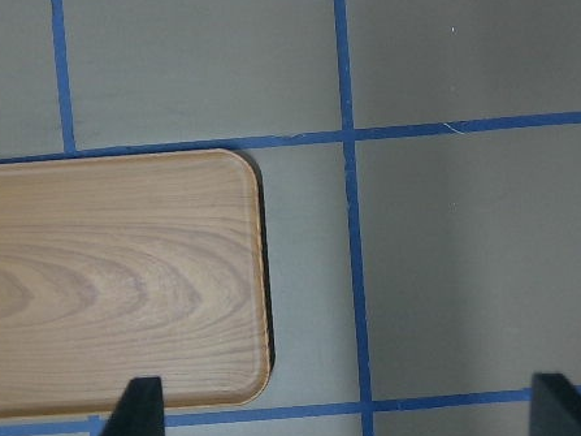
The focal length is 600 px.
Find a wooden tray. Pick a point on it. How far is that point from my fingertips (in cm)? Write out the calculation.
Where the fingertips would meet: pixel (342, 390), depth: about 16.0 cm
Wooden tray: pixel (65, 279), depth: about 53.2 cm
Ahead = object depth - fingertip depth = 53.2 - 16.0 = 37.2 cm
Right of the fingertips: about -21.5 cm
Down from the fingertips: about 3.5 cm
Straight-line distance = sqrt(ahead^2 + right^2 + down^2) = sqrt(37.2^2 + (-21.5)^2 + 3.5^2) = 43.1 cm
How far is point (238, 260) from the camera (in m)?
0.529
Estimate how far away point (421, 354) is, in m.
0.533
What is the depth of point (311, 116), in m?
0.525
